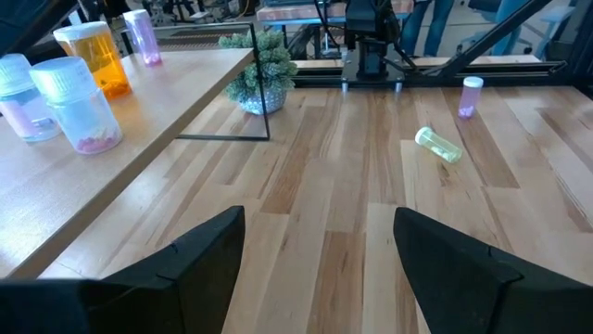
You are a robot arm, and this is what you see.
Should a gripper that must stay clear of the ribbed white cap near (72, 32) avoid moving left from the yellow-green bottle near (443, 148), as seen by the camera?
yes
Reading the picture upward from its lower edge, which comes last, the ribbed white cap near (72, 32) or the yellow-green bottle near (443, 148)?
the ribbed white cap
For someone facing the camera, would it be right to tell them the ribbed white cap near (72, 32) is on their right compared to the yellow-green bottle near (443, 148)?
yes
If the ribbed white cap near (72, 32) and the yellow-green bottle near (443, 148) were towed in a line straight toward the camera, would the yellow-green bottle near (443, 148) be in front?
no
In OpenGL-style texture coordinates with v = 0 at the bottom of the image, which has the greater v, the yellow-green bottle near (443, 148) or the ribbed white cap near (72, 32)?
the ribbed white cap
